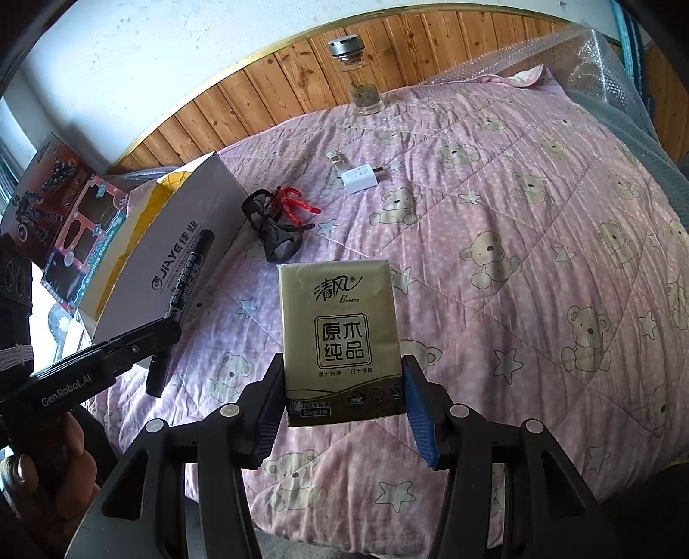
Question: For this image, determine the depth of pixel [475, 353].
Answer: 18.4 cm.

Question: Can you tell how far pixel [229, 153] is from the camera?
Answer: 63.2 cm.

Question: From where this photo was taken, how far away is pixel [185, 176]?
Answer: 37.7 cm.

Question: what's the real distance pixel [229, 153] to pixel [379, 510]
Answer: 82.0 cm.

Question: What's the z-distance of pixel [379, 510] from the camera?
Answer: 14.5 cm.

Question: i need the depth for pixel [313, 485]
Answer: 17.0 cm.

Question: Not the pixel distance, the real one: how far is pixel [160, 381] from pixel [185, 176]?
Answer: 38.7 cm.

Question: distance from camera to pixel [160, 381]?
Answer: 14.2 cm.

